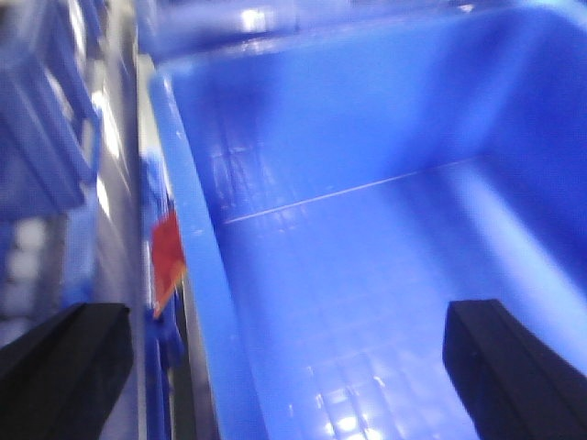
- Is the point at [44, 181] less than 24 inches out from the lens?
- yep
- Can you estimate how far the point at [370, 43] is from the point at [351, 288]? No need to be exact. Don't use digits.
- eight inches
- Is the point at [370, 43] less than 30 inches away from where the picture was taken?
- yep
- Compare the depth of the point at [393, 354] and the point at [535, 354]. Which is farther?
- the point at [393, 354]
